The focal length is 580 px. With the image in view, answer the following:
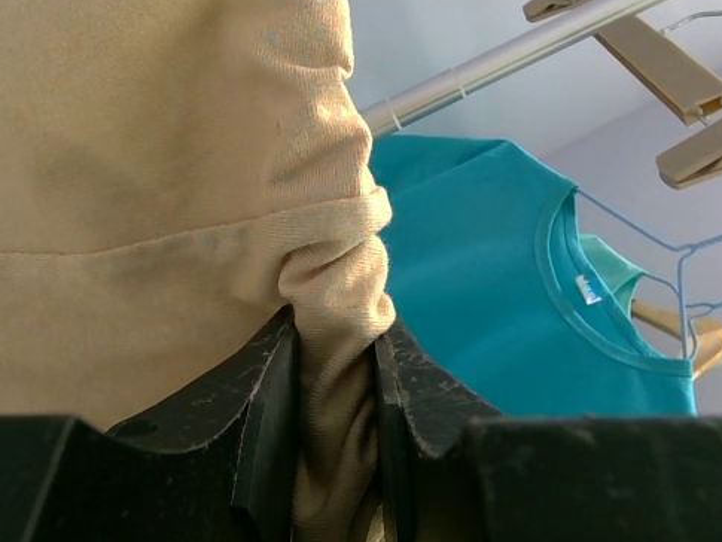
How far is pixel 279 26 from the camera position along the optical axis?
4.68 inches

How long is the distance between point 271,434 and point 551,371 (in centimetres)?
47.0

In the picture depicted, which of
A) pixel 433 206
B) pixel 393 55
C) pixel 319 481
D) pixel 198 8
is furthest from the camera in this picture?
pixel 393 55

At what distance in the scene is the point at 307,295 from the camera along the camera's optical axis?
0.386 ft

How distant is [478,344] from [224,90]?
43.8 centimetres

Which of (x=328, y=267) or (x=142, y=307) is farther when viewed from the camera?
(x=142, y=307)

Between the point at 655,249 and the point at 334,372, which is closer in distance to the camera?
the point at 334,372

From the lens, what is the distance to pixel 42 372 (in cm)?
15.9

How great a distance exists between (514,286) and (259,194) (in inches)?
17.71

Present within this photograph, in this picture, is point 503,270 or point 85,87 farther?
point 503,270

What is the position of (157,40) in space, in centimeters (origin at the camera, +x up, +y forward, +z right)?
(5.4, 13.5, -4.8)

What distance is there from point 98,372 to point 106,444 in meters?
0.137

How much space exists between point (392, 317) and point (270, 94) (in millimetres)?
53

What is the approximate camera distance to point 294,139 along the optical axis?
0.381ft

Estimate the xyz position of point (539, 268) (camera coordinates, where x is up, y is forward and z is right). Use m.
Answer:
(0.002, 0.542, 0.166)

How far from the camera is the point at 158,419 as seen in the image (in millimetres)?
76

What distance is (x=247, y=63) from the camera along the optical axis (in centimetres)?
12.4

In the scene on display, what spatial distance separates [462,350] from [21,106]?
448 millimetres

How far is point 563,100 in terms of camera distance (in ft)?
2.848

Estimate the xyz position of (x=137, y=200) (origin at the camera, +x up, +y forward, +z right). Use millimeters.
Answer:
(18, 148, -57)

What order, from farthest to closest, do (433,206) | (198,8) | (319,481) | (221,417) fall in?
(433,206), (198,8), (319,481), (221,417)

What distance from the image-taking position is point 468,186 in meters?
0.602

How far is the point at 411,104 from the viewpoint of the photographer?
386mm
